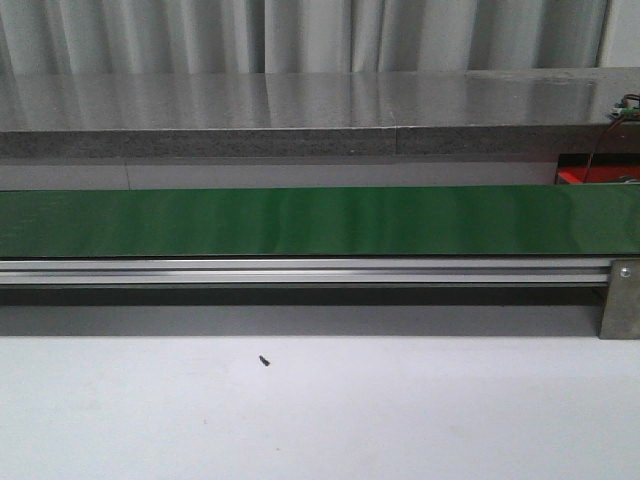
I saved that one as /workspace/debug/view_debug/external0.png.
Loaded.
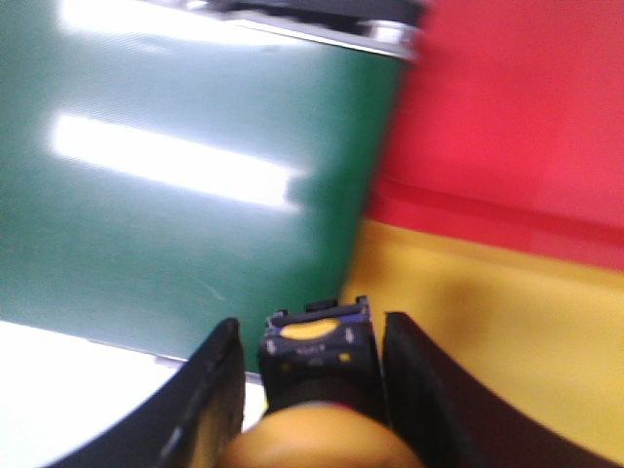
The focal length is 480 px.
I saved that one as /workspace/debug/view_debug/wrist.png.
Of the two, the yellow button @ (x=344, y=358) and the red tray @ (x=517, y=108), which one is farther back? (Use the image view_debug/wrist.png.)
red tray
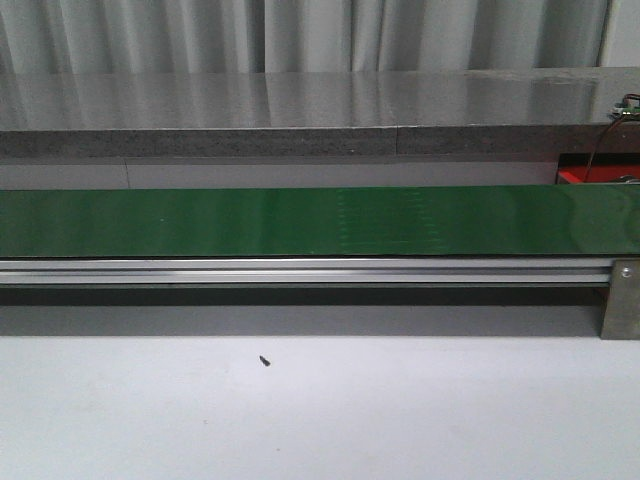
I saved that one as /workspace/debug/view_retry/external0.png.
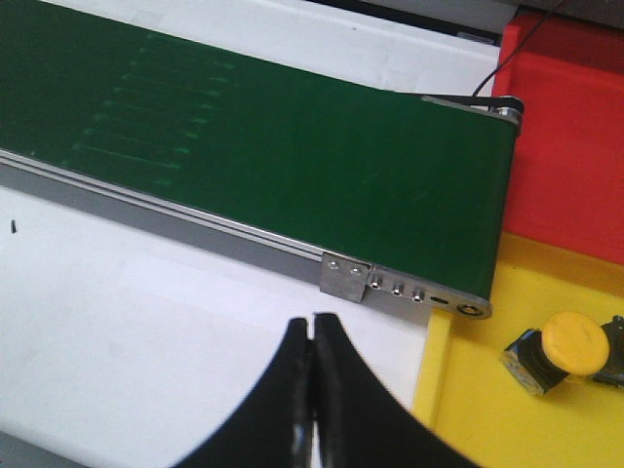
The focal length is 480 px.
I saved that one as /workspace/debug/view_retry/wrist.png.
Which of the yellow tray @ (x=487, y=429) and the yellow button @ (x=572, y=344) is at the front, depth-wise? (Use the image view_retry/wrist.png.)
yellow button
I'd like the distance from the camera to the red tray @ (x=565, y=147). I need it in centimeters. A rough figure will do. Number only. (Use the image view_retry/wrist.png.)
45
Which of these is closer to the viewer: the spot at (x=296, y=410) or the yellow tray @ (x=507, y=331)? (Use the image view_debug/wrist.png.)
spot at (x=296, y=410)
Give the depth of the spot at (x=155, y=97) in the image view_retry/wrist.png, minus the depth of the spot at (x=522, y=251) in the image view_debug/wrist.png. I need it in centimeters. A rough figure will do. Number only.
14
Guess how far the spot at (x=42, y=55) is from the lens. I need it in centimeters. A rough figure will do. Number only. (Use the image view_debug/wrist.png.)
21
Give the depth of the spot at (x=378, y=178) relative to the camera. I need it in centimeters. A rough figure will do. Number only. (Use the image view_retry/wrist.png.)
35
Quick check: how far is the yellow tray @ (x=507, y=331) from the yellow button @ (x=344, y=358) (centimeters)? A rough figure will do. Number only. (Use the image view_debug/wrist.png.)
20
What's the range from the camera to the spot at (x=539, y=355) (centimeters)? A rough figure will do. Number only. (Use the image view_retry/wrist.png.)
32
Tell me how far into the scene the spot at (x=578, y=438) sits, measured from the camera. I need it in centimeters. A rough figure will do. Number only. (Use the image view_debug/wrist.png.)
28
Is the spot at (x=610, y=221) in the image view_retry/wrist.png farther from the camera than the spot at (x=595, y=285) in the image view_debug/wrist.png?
Yep
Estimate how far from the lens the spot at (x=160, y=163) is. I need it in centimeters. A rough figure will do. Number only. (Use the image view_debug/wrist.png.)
21
